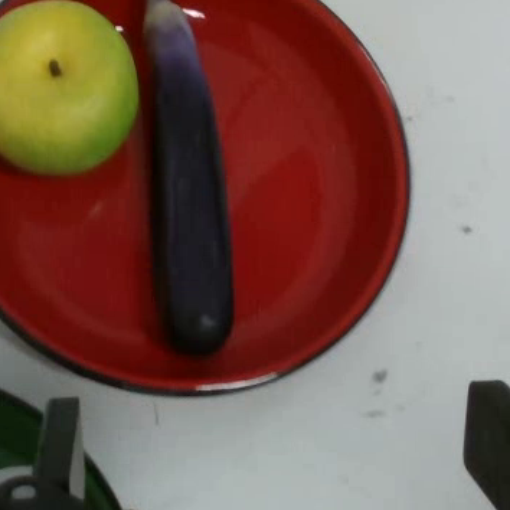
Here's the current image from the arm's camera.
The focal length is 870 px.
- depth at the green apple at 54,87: 0.41 meters
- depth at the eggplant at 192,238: 0.42 meters
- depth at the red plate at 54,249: 0.45 meters
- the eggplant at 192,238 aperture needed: 0.03 meters
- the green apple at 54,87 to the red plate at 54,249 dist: 0.09 meters
